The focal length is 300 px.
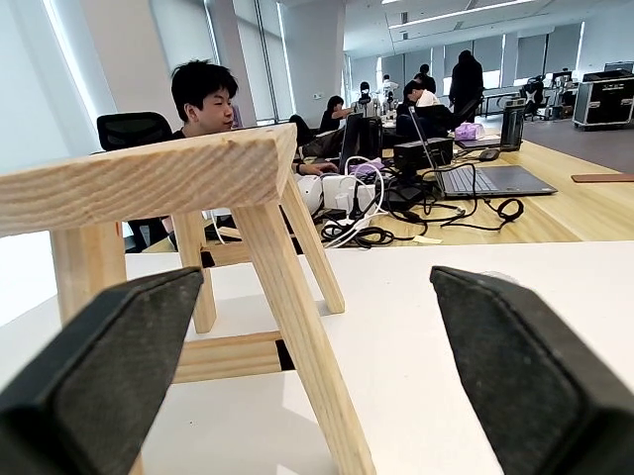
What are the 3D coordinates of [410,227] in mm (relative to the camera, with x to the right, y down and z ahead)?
(203, -63, 650)

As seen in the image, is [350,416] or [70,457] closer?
[70,457]

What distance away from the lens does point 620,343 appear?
0.283 metres

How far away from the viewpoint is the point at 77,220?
0.398 ft

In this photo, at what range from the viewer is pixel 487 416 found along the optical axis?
6.9 cm

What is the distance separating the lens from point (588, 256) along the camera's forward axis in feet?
1.412

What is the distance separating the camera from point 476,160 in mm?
1214

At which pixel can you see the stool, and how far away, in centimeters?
[150,178], 11.5 centimeters

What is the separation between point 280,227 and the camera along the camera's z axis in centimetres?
15.8

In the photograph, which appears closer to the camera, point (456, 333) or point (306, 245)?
point (456, 333)

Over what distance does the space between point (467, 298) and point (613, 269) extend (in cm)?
47.4

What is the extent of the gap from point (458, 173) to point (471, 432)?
0.899 m

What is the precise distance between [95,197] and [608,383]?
15.6cm

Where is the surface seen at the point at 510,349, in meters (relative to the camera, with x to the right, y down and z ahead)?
(0.040, 0.019, 0.062)

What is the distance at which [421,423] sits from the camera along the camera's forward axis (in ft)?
0.795

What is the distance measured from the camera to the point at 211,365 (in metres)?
0.183

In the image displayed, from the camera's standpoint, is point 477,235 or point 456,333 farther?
point 477,235

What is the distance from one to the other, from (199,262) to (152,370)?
0.277 m
